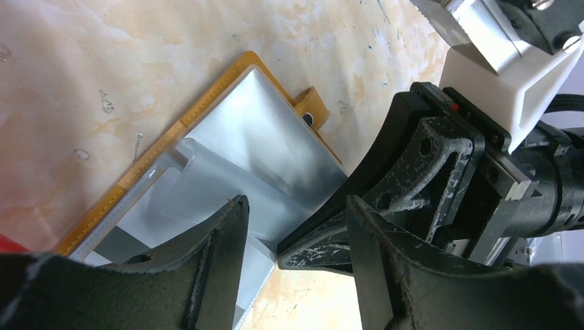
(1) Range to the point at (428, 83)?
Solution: 16 cm
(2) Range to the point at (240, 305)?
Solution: 17 cm
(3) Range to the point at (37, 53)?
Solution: 12 cm
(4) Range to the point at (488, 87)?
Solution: 12 cm
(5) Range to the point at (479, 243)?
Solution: 14 cm
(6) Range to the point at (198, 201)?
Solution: 15 cm
